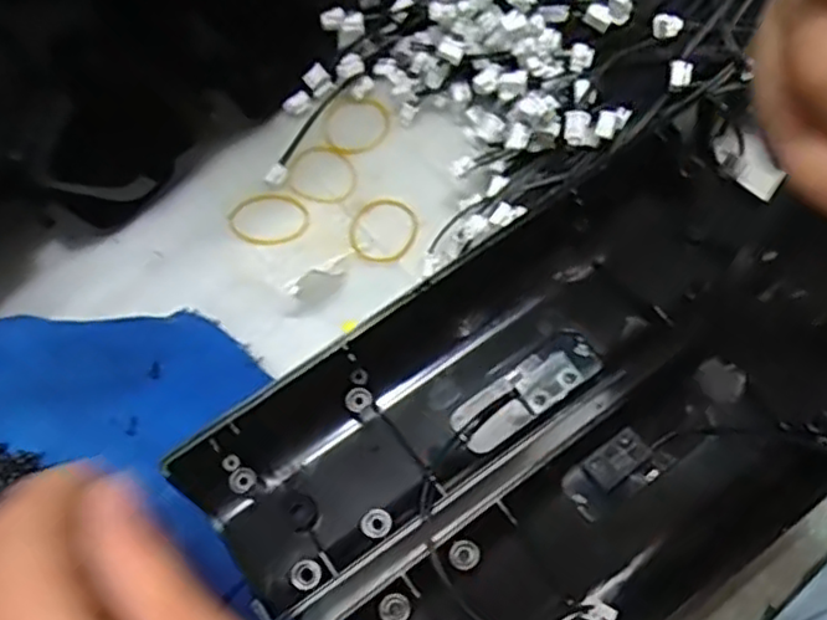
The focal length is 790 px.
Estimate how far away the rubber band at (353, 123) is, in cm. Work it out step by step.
Edge pixels: (322, 128), (390, 128)
True span ≈ 3.1 cm
Span in pixels = 390 − 322 = 68 px
Distance = focal length × true span / span in pixels = 790 × 3.1 / 68 = 36.0 cm
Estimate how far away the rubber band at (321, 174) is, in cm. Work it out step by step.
Edge pixels: (285, 183), (357, 183)
True span ≈ 3.2 cm
Span in pixels = 357 − 285 = 72 px
Distance = focal length × true span / span in pixels = 790 × 3.2 / 72 = 35.1 cm
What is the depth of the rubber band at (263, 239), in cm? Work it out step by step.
Edge pixels: (227, 219), (310, 219)
True span ≈ 3.6 cm
Span in pixels = 310 − 227 = 83 px
Distance = focal length × true span / span in pixels = 790 × 3.6 / 83 = 34.3 cm
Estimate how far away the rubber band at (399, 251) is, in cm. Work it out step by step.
Edge pixels: (348, 230), (419, 230)
True span ≈ 3.0 cm
Span in pixels = 419 − 348 = 71 px
Distance = focal length × true span / span in pixels = 790 × 3.0 / 71 = 33.4 cm
